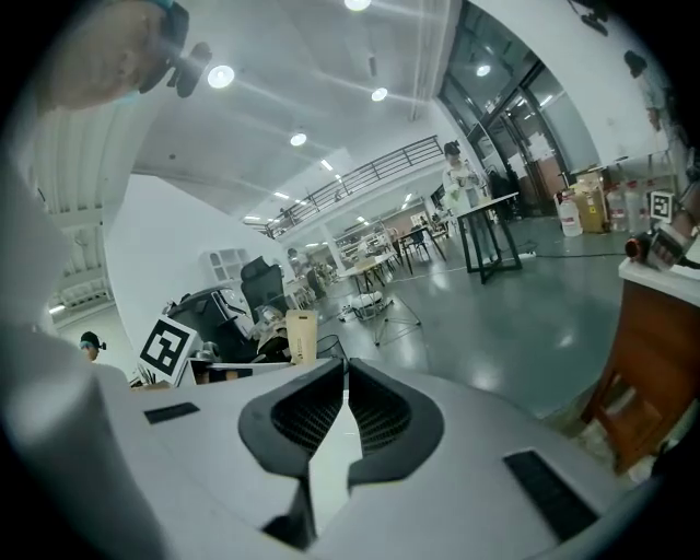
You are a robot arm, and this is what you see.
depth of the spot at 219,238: 9.6 ft
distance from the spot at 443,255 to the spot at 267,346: 10.3 ft
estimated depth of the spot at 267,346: 3.8 ft
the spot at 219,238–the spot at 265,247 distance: 4.7 ft
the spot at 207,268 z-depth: 8.0 ft
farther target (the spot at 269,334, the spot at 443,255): the spot at 443,255
